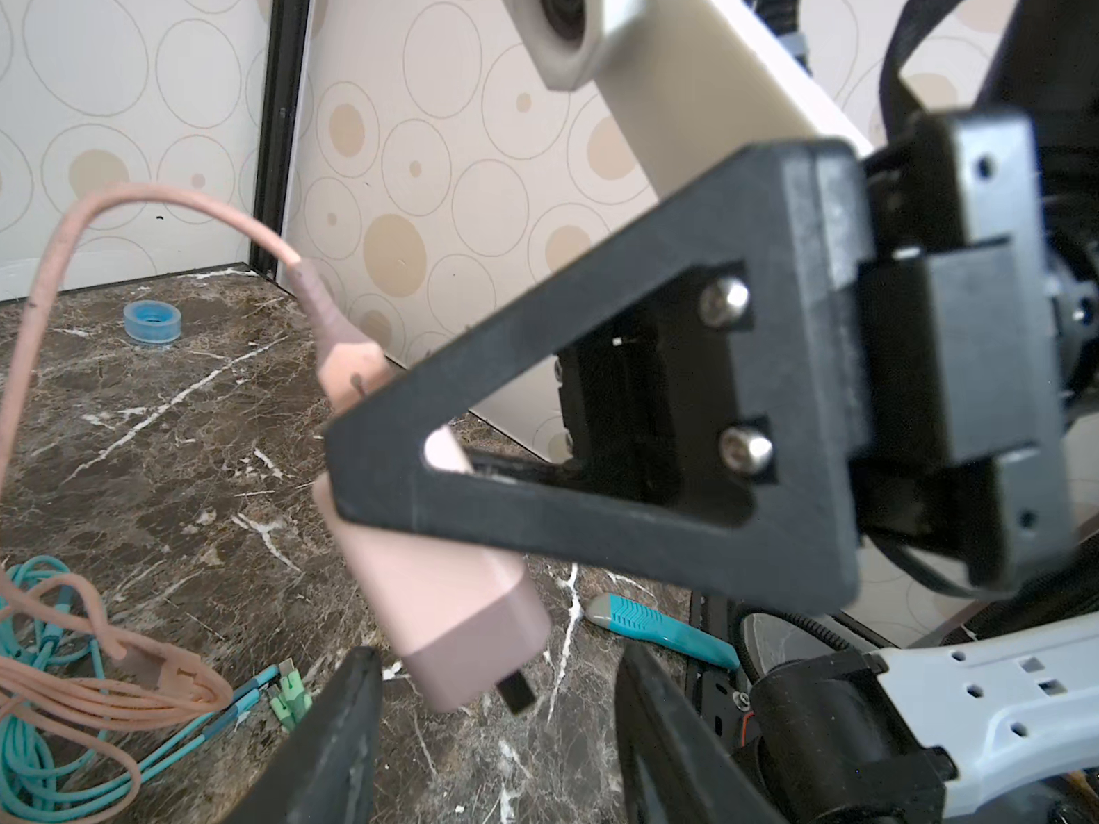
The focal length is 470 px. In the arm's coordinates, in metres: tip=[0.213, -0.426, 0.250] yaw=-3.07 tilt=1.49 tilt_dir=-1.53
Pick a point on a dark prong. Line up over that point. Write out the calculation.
Dark prong: at (516, 693)
Going straight down, the gripper lands at: (491, 677)
Offset right in the picture ~ 0.005 m
Offset up in the picture ~ -0.003 m
Picture right, in the arm's axes = (cos(yaw), sin(yaw)) = (cos(-3.07), sin(-3.07)) = (-0.997, -0.072)
Picture up, in the arm's axes = (-sin(yaw), cos(yaw)) = (0.072, -0.997)
Move = offset right * picture right + offset up * picture up = 0.005 * (-0.997, -0.072) + (-0.003) * (0.072, -0.997) = (-0.005, 0.003) m
Target = tip + move = (0.213, -0.426) + (-0.005, 0.003) = (0.208, -0.423) m
Distance to move = sqrt((-0.005)**2 + 0.003**2) = 0.006 m
Lined up already (within 0.02 m)? 0.006 < 0.02, so yes
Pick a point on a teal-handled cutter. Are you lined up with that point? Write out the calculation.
Teal-handled cutter: at (657, 623)
Going straight down, the gripper lands at: (491, 677)
Offset right in the picture ~ 0.247 m
Offset up in the picture ~ 0.210 m
Picture right, in the arm's axes = (cos(yaw), sin(yaw)) = (cos(-3.07), sin(-3.07)) = (-0.997, -0.072)
Picture up, in the arm's axes = (-sin(yaw), cos(yaw)) = (0.072, -0.997)
Move = offset right * picture right + offset up * picture up = 0.247 * (-0.997, -0.072) + 0.210 * (0.072, -0.997) = (-0.231, -0.227) m
Target = tip + move = (0.213, -0.426) + (-0.231, -0.227) = (-0.018, -0.653) m
Distance to move = sqrt((-0.231)**2 + (-0.227)**2) = 0.324 m
Lined up (within 0.02 m)? 0.324 >= 0.02, so no
